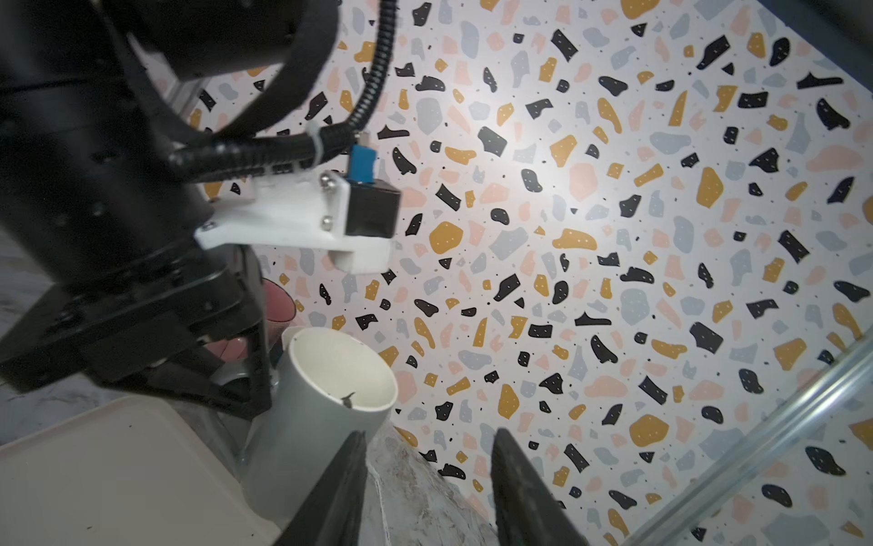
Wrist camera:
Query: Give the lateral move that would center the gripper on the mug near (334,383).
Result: Laterally, the mug near (334,383) lies away from the gripper tips by 7.4 cm left.
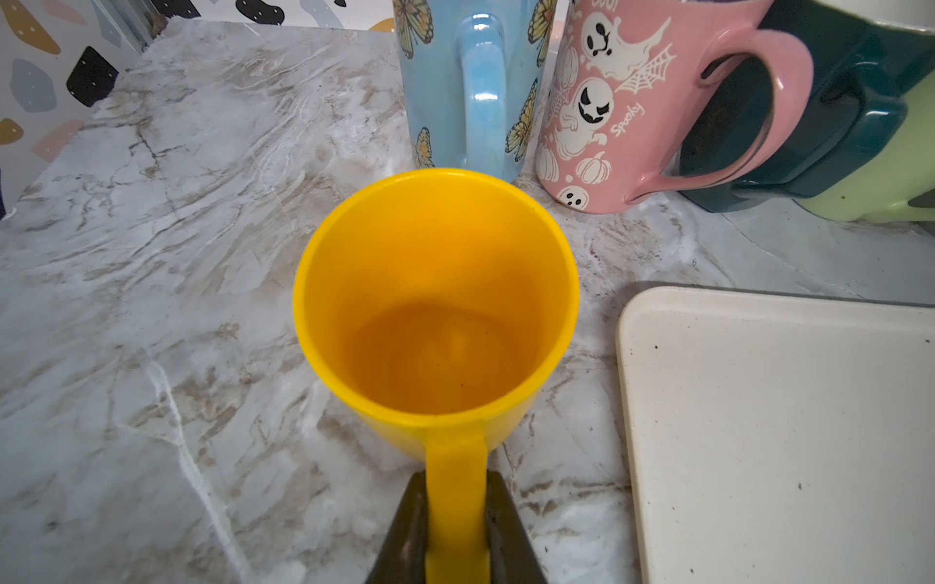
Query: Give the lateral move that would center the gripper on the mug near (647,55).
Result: Laterally, the mug near (647,55) lies away from the gripper tips by 8.4 cm right.
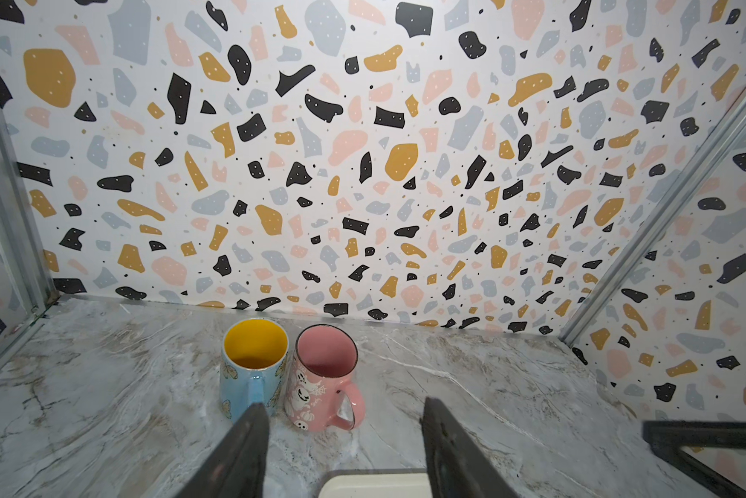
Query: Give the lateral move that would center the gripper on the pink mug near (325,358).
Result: Laterally, the pink mug near (325,358) lies away from the gripper tips by 2.9 cm left.
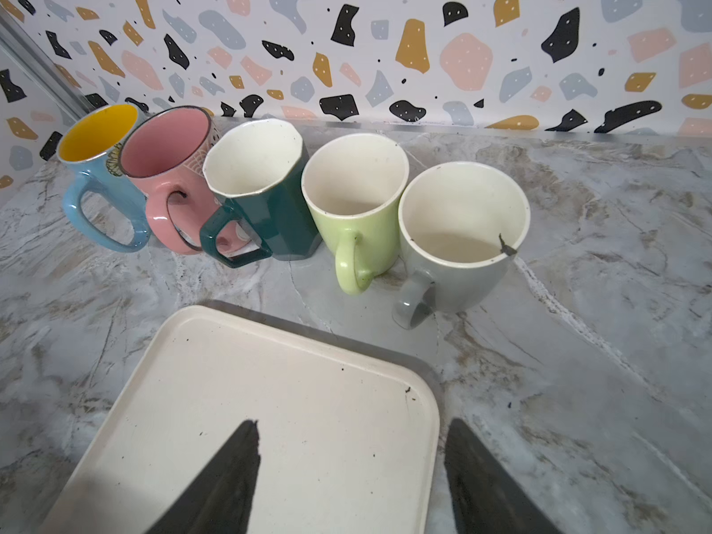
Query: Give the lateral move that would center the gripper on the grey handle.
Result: Laterally, the grey handle lies away from the gripper tips by 4.2 cm right.
